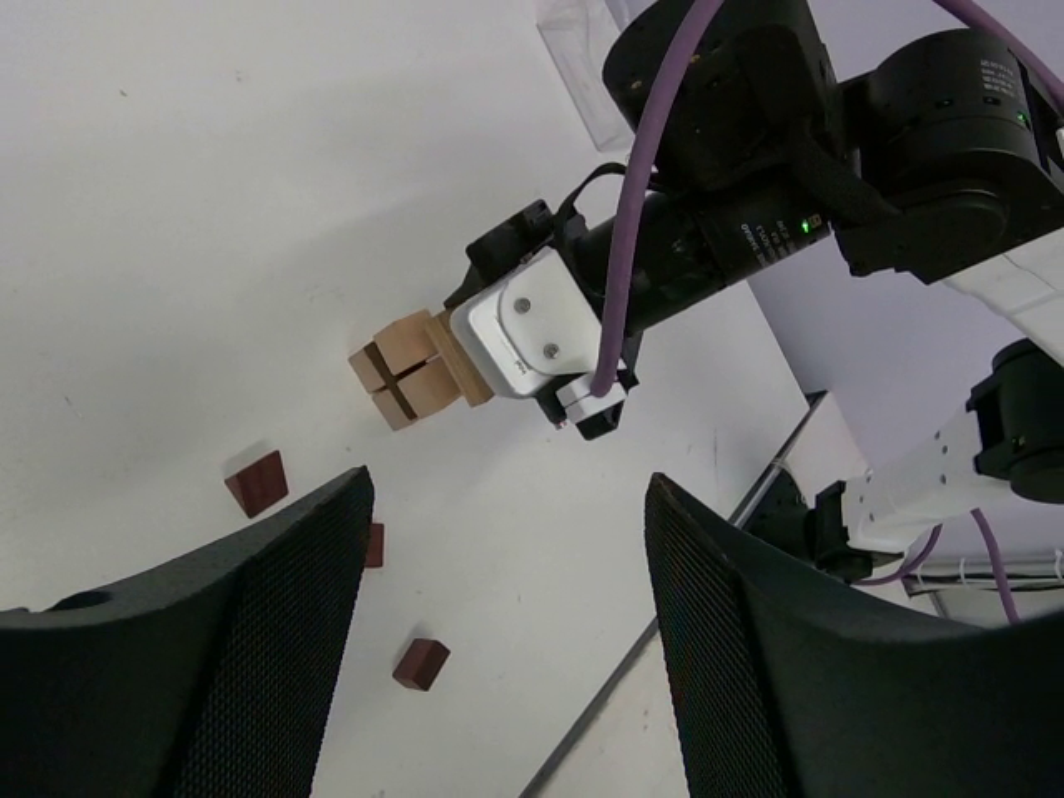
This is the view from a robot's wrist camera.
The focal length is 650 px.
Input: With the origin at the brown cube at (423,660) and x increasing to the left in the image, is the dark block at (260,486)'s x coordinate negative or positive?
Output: Positive
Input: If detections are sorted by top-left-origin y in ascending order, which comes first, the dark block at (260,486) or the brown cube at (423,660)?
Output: The dark block
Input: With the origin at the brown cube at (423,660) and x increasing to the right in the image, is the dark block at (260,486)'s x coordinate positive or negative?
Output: Negative
